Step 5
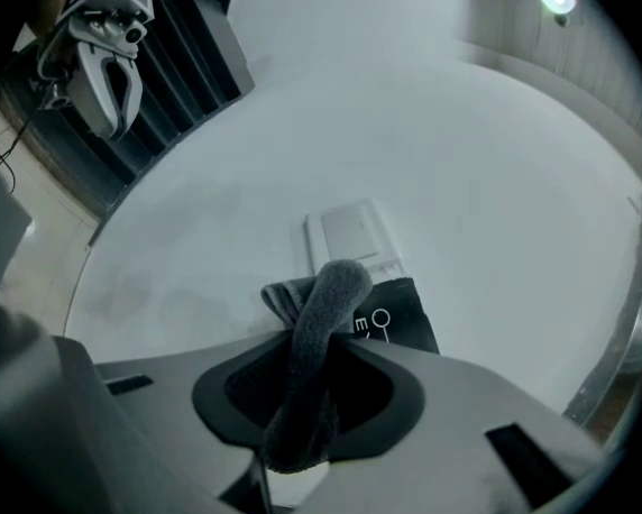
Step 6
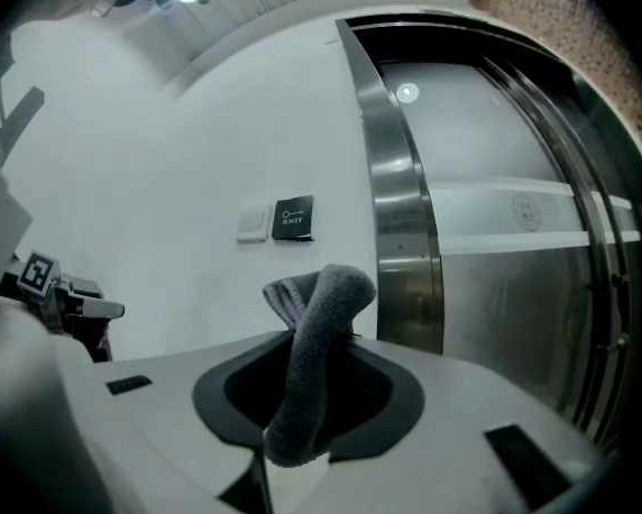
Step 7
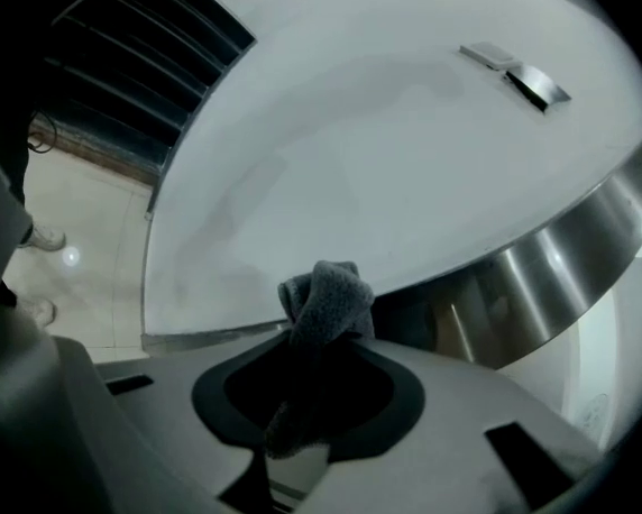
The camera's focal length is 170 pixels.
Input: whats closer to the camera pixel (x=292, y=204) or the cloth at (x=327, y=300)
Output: The cloth at (x=327, y=300)
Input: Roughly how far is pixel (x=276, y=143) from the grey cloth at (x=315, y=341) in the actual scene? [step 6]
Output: 498 millimetres
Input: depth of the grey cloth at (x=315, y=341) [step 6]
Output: 89 millimetres
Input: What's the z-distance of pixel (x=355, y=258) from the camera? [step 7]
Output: 174 millimetres
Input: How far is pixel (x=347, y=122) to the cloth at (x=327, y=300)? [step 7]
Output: 253 millimetres
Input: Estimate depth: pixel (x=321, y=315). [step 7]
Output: 90 millimetres
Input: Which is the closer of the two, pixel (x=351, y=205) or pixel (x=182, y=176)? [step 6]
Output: Pixel (x=351, y=205)
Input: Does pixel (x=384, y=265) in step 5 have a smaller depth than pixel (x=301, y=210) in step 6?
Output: Yep
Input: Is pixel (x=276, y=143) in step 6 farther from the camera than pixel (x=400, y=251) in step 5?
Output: Yep
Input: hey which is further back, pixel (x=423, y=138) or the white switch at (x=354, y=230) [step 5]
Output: Pixel (x=423, y=138)
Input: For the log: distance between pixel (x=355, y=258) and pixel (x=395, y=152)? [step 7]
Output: 135 millimetres
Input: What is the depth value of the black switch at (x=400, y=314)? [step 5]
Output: 127 millimetres
